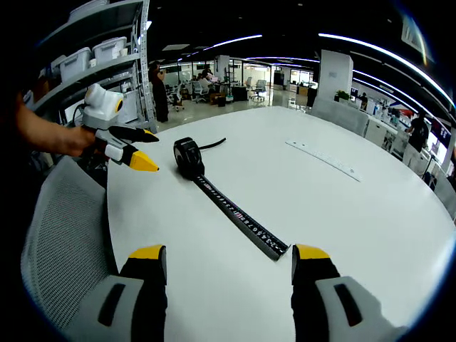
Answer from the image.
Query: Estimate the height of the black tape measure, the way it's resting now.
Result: About 0.079 metres
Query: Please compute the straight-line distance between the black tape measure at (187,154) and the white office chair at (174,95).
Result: About 4.519 metres
